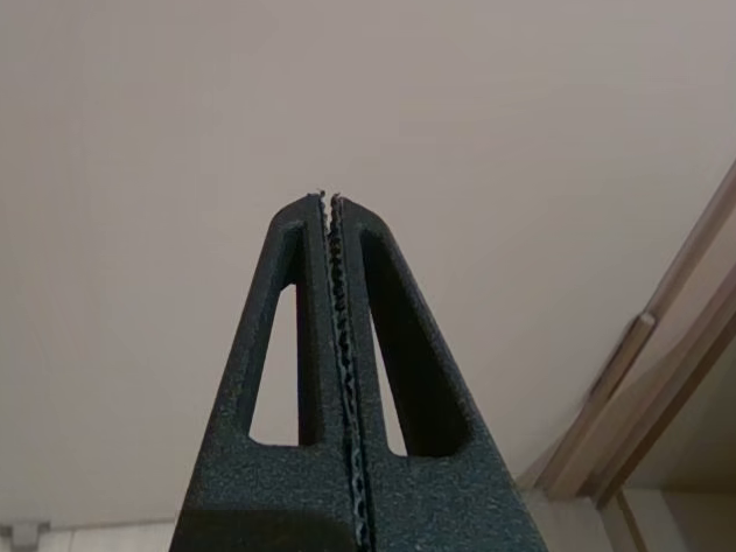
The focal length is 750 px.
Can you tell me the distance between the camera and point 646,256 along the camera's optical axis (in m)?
0.698

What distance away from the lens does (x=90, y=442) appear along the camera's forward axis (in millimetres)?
711

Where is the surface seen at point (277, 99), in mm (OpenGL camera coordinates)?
(-64, 119, -501)

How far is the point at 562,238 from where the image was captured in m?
0.659

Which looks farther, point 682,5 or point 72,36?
point 682,5

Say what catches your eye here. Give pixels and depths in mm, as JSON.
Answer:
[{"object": "door stop", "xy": [23, 533], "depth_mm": 742}]

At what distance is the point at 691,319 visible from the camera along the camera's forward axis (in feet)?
2.449

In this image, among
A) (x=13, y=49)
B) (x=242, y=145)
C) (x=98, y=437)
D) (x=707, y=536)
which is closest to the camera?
(x=13, y=49)

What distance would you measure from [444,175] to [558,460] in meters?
0.483

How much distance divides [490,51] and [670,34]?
124 millimetres

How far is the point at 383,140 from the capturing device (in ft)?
1.790

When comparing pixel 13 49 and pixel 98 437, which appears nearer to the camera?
pixel 13 49

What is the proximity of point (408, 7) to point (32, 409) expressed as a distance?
18.89 inches

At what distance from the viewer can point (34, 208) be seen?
50.6 cm

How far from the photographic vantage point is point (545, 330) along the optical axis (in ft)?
2.457

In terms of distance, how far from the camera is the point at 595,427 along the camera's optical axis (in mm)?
867

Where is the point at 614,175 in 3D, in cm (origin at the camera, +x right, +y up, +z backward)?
(18.8, 7.9, -62.0)

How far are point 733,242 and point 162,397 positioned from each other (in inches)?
20.42
